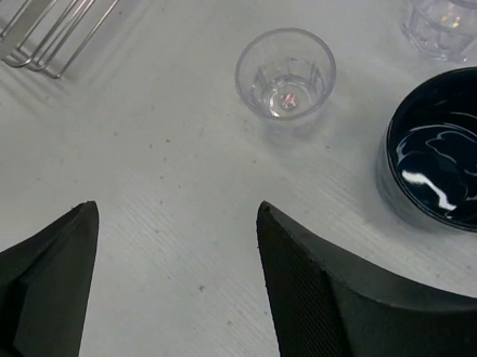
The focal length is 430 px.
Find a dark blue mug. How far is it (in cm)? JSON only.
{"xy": [448, 149], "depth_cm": 28.9}
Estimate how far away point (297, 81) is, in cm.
33.0
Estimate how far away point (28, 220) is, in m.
0.384
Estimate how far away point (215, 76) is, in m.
0.360
